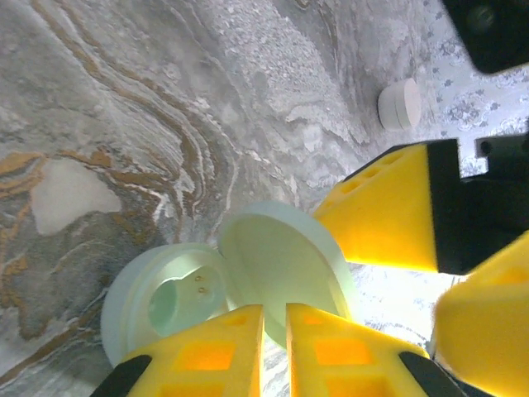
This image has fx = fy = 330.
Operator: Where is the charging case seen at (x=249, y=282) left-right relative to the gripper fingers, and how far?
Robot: left 0.8 centimeters
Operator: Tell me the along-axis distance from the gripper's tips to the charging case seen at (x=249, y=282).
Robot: 1.3 centimeters
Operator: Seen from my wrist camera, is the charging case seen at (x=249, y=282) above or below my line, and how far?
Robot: up 0.3 centimeters
